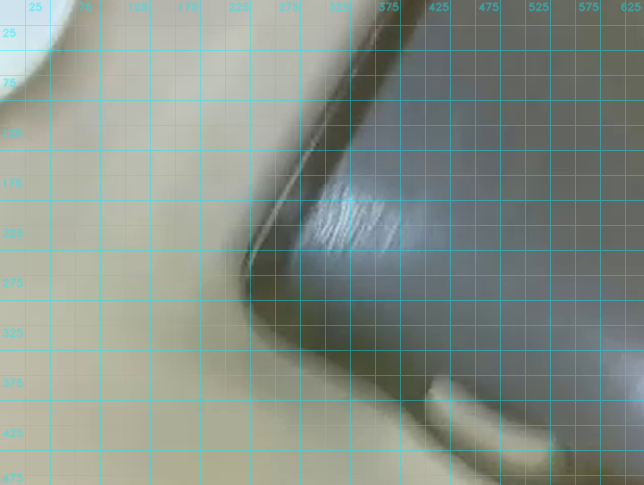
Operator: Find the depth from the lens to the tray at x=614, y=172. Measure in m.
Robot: 0.328 metres
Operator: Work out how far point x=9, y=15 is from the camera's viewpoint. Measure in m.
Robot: 0.277 metres
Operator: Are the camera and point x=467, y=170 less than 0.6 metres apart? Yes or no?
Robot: yes
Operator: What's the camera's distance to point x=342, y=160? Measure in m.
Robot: 0.305 metres
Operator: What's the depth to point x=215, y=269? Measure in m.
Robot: 0.306 metres
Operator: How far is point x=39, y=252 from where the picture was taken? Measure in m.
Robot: 0.292 metres
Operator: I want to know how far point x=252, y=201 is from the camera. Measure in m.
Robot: 0.306 metres
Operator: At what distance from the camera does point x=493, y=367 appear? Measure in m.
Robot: 0.329 metres
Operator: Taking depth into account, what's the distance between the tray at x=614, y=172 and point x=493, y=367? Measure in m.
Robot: 0.107 metres
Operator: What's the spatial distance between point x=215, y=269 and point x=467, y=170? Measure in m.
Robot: 0.115 metres
